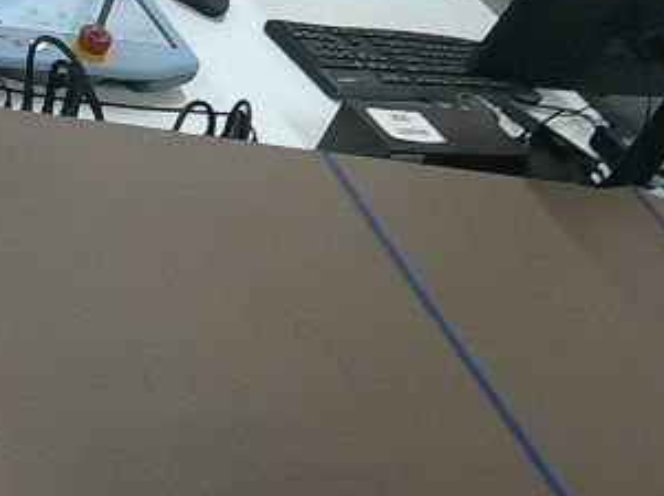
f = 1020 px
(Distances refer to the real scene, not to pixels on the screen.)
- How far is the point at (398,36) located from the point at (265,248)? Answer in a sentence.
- Between the point at (398,36) and the point at (265,248), the distance is 55.3 centimeters.
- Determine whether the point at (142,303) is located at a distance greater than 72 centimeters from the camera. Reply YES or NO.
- NO
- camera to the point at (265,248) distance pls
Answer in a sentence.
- In camera coordinates, the point at (265,248) has a depth of 59.4 centimeters.
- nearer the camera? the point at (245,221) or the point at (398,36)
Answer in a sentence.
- Depth-wise, of the point at (245,221) and the point at (398,36), the nearer is the point at (245,221).
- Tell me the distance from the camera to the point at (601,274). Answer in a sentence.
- The point at (601,274) lies at roughly 74.2 centimeters from the camera.
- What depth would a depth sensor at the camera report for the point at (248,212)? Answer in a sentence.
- The z-distance from the camera to the point at (248,212) is 60.9 centimeters.
